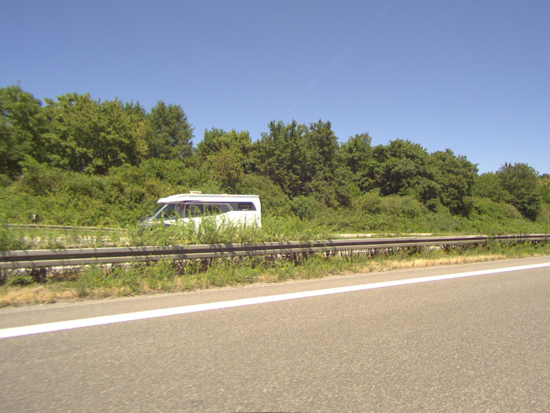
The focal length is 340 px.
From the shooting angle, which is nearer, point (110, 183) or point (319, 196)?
point (110, 183)

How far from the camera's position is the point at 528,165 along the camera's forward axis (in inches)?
2563

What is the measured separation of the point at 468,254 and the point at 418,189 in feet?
133

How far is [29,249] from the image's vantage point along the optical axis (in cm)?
599

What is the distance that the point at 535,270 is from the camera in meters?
9.20

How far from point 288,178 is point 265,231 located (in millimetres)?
30141

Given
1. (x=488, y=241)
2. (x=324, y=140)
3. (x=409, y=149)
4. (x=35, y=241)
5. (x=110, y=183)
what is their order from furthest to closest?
(x=409, y=149)
(x=324, y=140)
(x=110, y=183)
(x=488, y=241)
(x=35, y=241)

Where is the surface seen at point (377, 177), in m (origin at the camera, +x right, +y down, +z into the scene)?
(15.46, -4.27, 51.49)

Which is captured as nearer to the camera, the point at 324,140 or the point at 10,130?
the point at 10,130

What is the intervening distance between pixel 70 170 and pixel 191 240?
96.9ft

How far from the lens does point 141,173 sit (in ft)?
97.7

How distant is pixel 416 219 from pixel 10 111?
1793 inches

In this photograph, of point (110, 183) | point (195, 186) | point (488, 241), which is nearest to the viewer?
point (488, 241)

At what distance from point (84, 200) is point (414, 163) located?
4322cm

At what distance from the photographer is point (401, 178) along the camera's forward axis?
162 feet

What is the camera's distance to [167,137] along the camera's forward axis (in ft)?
120

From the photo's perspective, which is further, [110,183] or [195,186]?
[195,186]

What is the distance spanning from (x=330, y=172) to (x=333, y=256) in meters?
36.1

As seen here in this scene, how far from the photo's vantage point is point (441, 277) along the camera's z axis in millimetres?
7848

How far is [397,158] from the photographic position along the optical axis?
50.9 meters

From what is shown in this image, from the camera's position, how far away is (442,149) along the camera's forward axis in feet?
194

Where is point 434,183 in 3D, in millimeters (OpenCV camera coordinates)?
(23405, -3272, 50023)

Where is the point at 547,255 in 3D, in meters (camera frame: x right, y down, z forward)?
(10.19, 1.77, 12.82)
